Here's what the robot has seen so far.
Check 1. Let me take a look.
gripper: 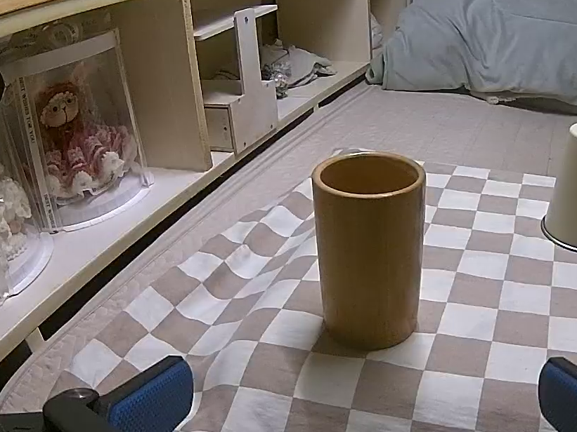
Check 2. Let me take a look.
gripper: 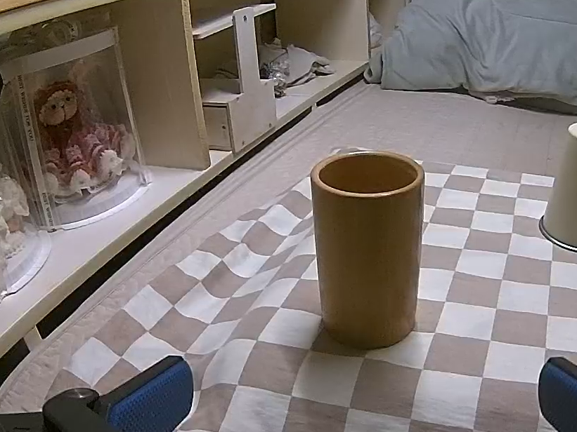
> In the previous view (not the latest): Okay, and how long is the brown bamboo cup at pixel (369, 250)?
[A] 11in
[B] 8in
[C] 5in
C
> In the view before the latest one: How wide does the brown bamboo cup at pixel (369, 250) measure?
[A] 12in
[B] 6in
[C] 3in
C
